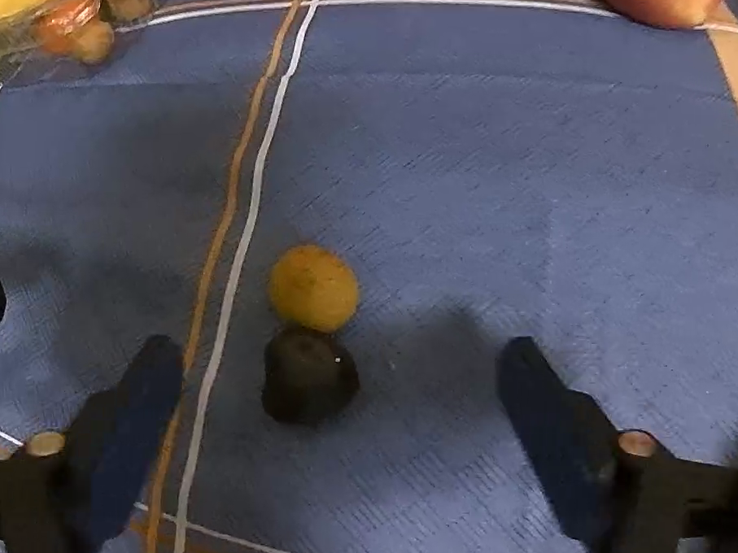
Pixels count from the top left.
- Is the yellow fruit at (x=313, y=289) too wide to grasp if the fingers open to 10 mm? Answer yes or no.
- Yes.
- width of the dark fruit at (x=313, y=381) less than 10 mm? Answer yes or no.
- No.
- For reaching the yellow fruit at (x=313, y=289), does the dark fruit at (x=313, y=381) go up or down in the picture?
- Up.
